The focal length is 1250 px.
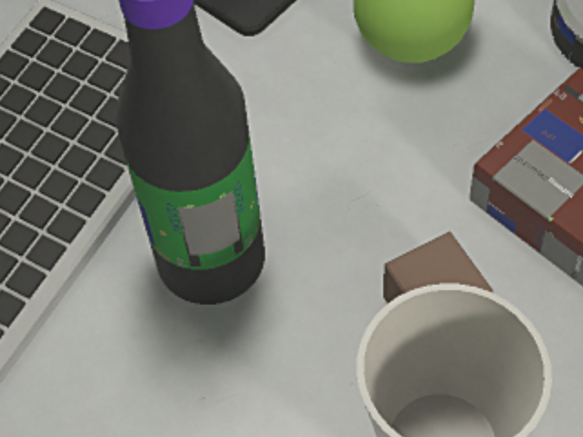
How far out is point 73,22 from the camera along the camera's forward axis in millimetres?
750

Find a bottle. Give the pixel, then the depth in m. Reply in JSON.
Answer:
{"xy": [186, 136], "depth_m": 0.540}

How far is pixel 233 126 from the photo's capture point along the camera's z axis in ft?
1.814

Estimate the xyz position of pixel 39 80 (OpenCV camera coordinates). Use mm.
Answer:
(-149, -81, 729)

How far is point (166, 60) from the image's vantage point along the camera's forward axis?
509 millimetres

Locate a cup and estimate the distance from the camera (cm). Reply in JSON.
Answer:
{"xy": [451, 388], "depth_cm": 62.7}

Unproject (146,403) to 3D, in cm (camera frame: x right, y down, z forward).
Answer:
(-7.4, 9.5, 64.1)

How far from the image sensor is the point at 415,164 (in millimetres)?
707

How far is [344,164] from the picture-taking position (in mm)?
709

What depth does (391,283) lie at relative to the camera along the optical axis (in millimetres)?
637

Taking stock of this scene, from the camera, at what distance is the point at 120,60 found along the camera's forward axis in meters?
0.734

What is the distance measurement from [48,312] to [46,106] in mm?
129

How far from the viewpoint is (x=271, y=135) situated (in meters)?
0.722
